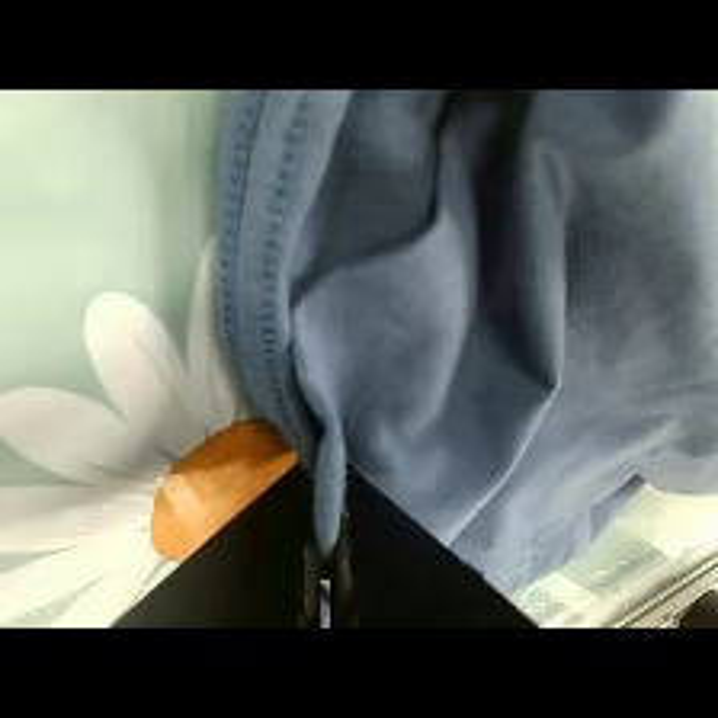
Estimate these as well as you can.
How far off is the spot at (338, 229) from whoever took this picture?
13.9cm
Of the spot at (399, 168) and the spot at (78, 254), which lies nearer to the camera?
the spot at (78, 254)
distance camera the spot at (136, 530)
15.4cm
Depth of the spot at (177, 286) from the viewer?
13.0cm
